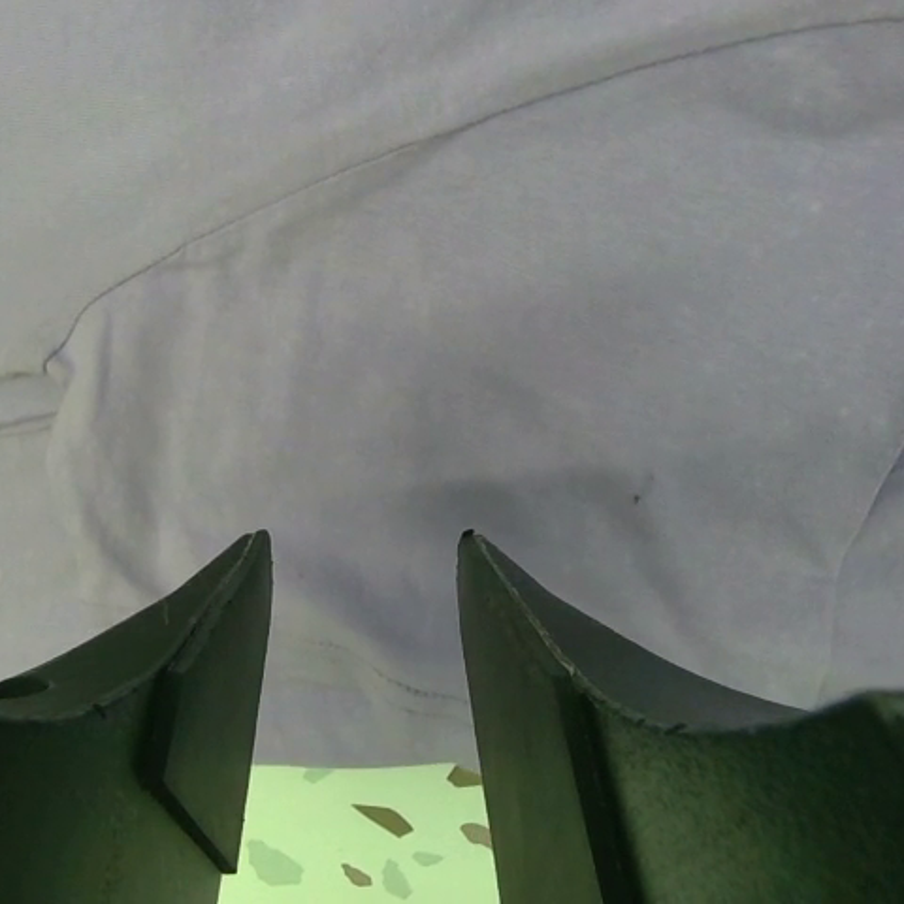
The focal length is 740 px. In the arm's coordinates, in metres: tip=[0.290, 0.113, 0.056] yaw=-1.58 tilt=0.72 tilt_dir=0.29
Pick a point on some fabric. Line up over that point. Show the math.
Fabric: at (582, 283)
Going straight down, the gripper lands at: (410, 499)
Offset right in the picture ≈ 0.041 m
Offset up in the picture ≈ 0.053 m
Picture right, in the arm's axes = (cos(yaw), sin(yaw)) = (cos(-1.58), sin(-1.58)) = (-0.009, -1.000)
Picture up, in the arm's axes = (-sin(yaw), cos(yaw)) = (1.000, -0.009)
Move = offset right × picture right + offset up × picture up = 0.041 × (-0.009, -1.000) + 0.053 × (1.000, -0.009) = (0.053, -0.041) m
Target = tip + move = (0.290, 0.113) + (0.053, -0.041) = (0.343, 0.072) m
Distance to move = √(0.053² + (-0.041)²) = 0.067 m
Lined up before moving (within 0.02 m)? 0.067 ≥ 0.02, so no
